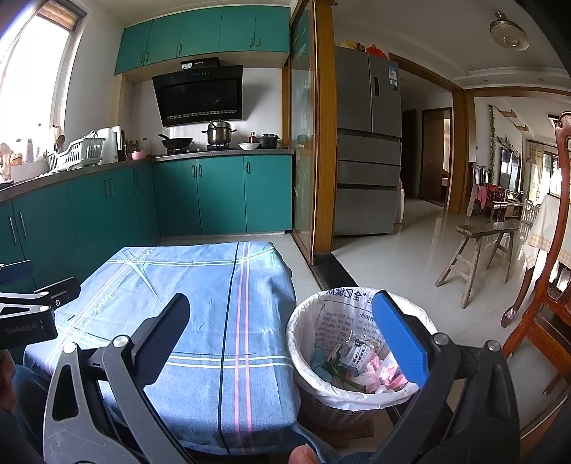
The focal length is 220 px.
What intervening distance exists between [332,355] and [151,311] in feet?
1.23

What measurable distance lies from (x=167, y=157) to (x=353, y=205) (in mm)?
1710

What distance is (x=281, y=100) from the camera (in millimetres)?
2106

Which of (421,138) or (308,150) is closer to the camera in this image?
(308,150)

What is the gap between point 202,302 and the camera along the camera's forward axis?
387 mm

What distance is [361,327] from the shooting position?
0.45 m

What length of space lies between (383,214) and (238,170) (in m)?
1.41

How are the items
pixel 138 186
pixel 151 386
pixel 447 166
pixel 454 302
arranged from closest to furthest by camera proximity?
pixel 151 386, pixel 454 302, pixel 138 186, pixel 447 166

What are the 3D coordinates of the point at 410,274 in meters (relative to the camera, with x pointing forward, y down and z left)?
(1.369, 0.304, -0.919)

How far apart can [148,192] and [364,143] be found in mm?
1902

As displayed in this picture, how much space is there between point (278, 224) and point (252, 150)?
72.1 cm

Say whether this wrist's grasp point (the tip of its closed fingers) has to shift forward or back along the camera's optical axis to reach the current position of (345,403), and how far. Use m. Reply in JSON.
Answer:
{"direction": "forward", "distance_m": 0.084}

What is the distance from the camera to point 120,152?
1189 millimetres

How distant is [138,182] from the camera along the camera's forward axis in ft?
4.60

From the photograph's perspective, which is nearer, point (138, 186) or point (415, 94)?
point (138, 186)

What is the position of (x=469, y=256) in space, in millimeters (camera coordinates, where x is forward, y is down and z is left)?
(1516, 236, -1780)

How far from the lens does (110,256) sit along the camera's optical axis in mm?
1008

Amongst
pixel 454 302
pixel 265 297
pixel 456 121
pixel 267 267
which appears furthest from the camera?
pixel 456 121

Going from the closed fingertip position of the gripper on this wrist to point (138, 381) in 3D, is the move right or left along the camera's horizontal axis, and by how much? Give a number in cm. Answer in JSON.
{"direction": "left", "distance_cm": 5.2}

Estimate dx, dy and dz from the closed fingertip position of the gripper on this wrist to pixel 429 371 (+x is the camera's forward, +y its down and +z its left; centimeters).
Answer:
(-7.5, 1.4, -5.2)

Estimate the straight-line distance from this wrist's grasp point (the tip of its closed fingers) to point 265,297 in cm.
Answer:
29.6

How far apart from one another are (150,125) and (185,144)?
2.083ft

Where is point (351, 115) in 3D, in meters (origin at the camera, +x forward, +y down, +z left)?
(1.628, -0.994, -0.589)

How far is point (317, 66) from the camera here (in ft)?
3.48

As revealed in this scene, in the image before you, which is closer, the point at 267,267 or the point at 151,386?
the point at 151,386

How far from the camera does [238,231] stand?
200.3cm

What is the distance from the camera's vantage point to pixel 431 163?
3.83 metres
